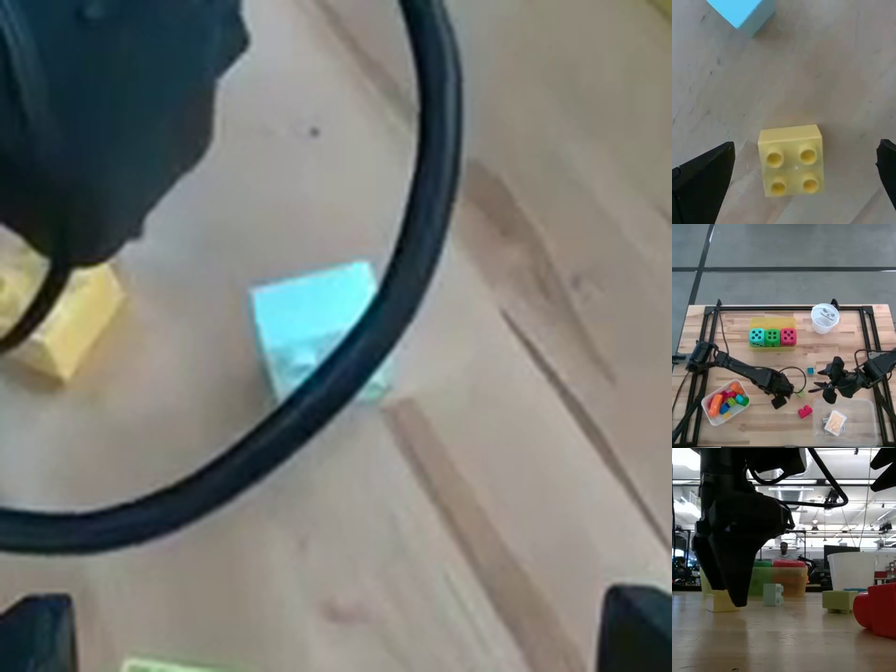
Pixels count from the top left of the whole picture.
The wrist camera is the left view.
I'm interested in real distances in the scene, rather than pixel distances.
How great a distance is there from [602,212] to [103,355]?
148 millimetres

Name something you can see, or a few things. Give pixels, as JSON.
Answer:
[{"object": "light blue block", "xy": [316, 336]}, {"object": "looping black cable", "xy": [437, 129]}]

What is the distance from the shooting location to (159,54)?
23.6 cm

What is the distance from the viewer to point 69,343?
344mm

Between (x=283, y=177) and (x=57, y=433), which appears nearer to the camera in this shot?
(x=57, y=433)

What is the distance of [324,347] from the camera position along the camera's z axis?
31.0 centimetres

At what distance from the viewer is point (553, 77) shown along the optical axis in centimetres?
39.1

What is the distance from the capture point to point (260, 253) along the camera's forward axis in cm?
36.5

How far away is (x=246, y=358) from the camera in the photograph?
1.127 ft

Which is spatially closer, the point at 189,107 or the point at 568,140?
the point at 189,107

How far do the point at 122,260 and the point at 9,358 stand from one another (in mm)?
45

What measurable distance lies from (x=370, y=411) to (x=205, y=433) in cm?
4.5

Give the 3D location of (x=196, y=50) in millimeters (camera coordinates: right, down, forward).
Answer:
(-27, -55, 241)

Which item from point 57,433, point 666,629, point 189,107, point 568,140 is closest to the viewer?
point 666,629

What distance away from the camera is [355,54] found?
408 mm

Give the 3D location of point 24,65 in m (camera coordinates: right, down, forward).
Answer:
(-0.057, -0.048, 0.222)

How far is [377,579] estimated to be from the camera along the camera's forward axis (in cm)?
30.1

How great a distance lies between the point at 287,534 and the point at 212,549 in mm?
20
